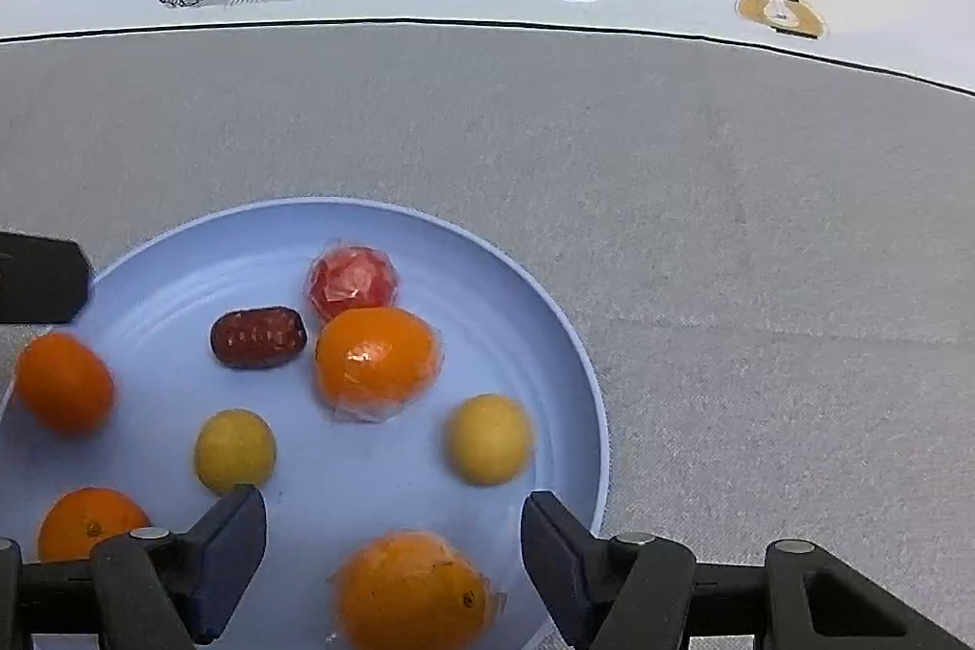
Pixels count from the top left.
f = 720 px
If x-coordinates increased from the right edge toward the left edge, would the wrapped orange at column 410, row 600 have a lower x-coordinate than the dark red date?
yes
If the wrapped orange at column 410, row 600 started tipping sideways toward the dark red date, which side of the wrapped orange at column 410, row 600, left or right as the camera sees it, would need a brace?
left
